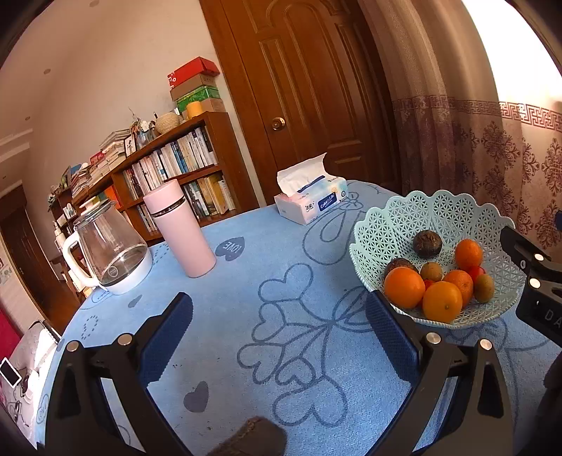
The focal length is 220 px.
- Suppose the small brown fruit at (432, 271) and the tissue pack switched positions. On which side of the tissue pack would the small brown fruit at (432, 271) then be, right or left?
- left
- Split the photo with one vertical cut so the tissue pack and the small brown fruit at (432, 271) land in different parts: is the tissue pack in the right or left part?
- left
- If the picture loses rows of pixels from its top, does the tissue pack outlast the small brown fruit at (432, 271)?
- no
